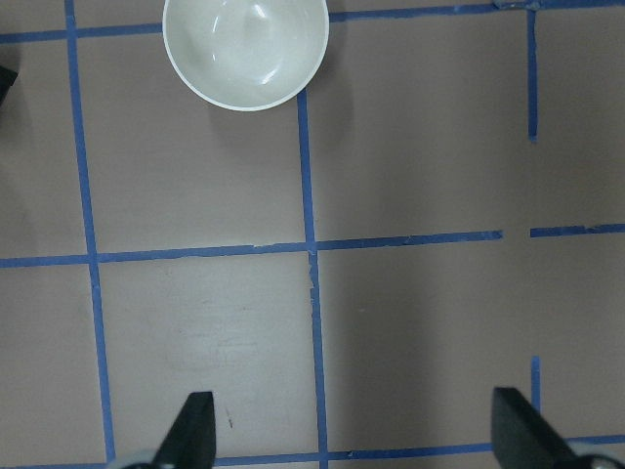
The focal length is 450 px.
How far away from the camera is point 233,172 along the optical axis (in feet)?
1.595

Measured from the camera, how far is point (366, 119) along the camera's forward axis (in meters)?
0.481

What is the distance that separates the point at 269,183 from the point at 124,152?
0.517 ft

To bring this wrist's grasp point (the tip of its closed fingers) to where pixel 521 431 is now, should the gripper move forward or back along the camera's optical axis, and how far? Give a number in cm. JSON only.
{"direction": "back", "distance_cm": 3.8}

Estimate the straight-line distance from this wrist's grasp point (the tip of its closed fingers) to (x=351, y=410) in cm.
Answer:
37.5

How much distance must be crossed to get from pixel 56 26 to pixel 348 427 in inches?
21.05

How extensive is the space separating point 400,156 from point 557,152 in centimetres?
16.7

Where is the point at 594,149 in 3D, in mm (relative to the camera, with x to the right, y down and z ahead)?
(298, -93, 482)

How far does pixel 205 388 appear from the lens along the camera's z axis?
1.661 feet

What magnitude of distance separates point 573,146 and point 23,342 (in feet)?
2.090

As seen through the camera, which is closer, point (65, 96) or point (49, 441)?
point (65, 96)

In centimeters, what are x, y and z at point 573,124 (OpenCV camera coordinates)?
(27.5, -11.9, 48.0)

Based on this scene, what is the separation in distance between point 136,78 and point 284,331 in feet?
1.030

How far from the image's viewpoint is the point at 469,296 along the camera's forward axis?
0.496 meters

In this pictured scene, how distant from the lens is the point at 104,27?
473 millimetres

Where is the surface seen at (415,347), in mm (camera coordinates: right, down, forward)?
(111, 123, 501)

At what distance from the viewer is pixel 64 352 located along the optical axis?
1.651 ft

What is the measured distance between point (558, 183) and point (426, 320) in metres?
0.205

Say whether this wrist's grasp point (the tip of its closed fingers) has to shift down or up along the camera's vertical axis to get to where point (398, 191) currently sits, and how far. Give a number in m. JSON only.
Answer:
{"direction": "up", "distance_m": 0.105}

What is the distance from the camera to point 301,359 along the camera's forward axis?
1.651ft

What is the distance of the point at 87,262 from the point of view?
495mm

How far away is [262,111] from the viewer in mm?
481

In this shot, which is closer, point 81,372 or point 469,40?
point 469,40

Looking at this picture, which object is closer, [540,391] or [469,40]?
[469,40]

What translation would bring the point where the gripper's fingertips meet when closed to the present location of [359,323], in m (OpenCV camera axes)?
(0.037, 0.039, 0.339)
